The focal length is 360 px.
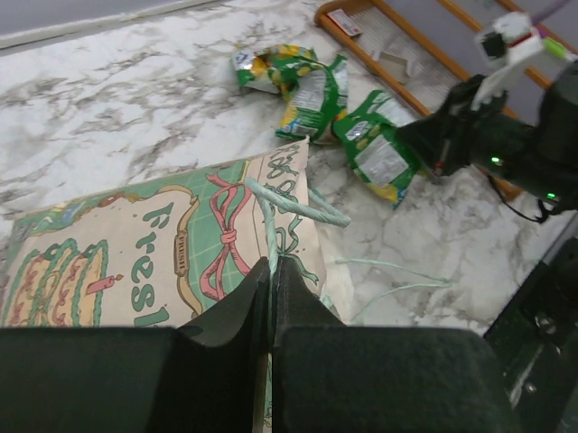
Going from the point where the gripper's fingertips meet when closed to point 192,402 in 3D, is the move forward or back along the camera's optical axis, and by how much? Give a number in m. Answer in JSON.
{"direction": "back", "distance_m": 0.110}

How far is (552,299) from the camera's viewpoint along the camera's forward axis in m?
0.507

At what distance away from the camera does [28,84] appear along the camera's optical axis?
1.553 ft

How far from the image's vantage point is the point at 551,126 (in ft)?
0.926

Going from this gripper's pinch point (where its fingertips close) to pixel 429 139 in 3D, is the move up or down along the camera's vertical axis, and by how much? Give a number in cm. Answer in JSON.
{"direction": "up", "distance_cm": 11.5}

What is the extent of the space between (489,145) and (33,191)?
50.1 cm

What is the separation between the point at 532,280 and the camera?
20.48 inches

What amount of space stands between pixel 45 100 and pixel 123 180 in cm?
16.4

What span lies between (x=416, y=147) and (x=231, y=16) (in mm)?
440

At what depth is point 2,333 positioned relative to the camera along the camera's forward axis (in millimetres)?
34

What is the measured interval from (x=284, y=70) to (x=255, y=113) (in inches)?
3.27

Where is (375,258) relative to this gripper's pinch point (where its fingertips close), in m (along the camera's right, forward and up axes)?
(0.119, 0.327, -0.031)

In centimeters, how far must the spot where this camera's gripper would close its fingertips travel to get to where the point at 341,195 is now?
37.5

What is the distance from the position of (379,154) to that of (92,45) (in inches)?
18.15

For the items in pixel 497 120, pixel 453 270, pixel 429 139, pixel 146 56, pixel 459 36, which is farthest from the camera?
pixel 459 36

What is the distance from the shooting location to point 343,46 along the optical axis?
67.7 centimetres

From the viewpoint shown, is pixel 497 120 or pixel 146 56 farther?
pixel 146 56

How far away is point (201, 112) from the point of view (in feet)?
1.709

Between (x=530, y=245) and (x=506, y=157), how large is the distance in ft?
0.965

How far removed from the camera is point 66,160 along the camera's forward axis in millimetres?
435

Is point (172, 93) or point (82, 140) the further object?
point (172, 93)

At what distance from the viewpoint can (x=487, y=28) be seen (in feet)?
1.034

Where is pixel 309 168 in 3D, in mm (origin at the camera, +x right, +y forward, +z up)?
(25, 520, 78)

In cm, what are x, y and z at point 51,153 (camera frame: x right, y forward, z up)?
(-29.8, 43.4, 8.4)

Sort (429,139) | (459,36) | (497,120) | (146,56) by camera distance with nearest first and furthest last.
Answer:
(497,120), (429,139), (146,56), (459,36)

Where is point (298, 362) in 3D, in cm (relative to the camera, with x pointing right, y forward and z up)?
(0.1, 3.1, -1.2)

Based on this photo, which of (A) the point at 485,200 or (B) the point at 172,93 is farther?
(A) the point at 485,200
